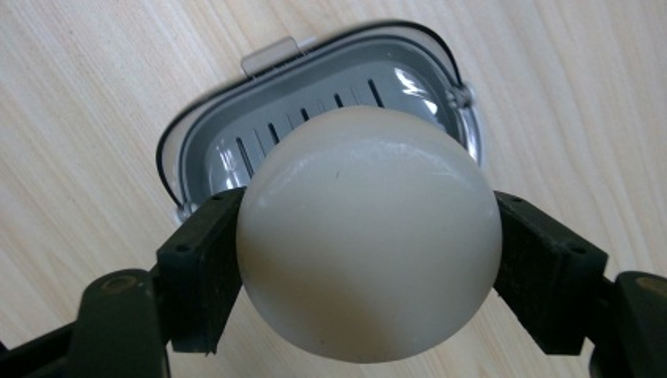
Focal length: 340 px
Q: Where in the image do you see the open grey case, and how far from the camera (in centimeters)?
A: (235, 150), 18.2 cm
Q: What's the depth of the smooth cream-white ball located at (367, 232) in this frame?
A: 7.6 cm.
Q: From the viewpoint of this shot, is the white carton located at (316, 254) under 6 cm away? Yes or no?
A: Not in this picture.
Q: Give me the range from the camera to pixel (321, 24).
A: 17.0 cm.
